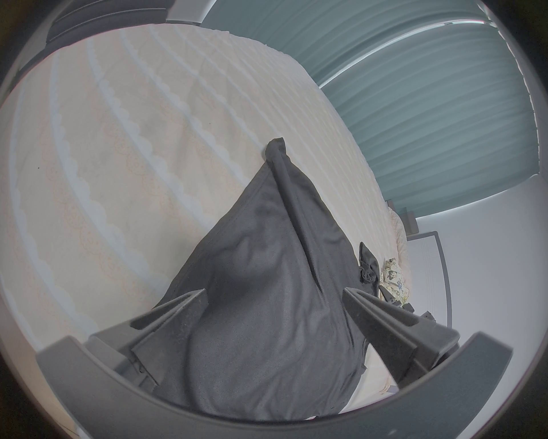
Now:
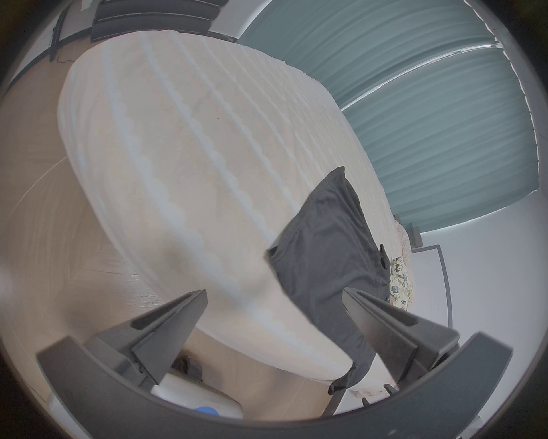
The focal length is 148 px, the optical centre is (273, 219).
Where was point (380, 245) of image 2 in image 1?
[368, 254]
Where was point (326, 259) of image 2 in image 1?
[237, 347]
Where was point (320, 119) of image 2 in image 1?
[273, 93]
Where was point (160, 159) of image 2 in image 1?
out of view
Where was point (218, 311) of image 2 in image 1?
out of view
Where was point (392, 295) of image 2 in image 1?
hidden
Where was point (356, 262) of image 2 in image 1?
[319, 312]
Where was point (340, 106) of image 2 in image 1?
[319, 82]
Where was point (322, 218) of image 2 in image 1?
[230, 282]
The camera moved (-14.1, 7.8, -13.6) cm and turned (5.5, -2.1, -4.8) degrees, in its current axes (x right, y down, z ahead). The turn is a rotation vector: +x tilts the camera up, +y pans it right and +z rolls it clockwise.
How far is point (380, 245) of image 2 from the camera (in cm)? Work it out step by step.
In image 1: (368, 254)
Lens distortion: too large to triangulate
Depth ≈ 57.6 cm
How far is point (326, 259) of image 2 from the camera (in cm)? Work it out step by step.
In image 1: (237, 347)
Lens distortion: too large to triangulate
Depth ≈ 25.2 cm
